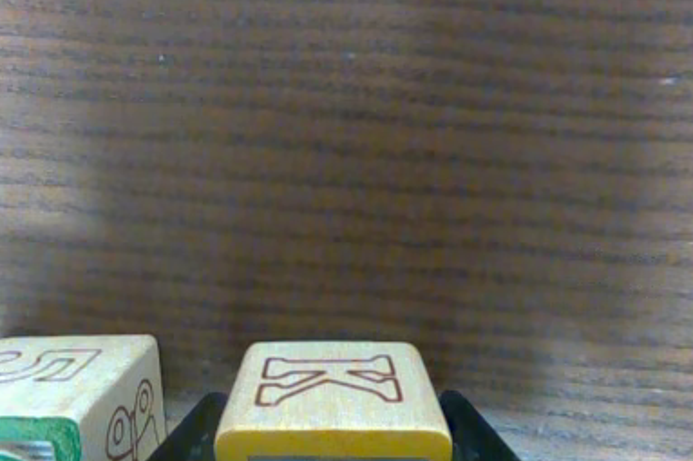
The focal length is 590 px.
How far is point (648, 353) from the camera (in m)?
0.100
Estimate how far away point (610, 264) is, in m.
0.098
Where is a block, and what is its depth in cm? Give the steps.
Location: (332, 443)
Edge pixels: (216, 443), (451, 443)
Size in pixels = 451 - 216 = 235 px
Real size ~ 2.8 cm
Distance = focal length * real size / size in pixels = 590 * 2.8 / 235 = 7.0 cm
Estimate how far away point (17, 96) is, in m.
0.098
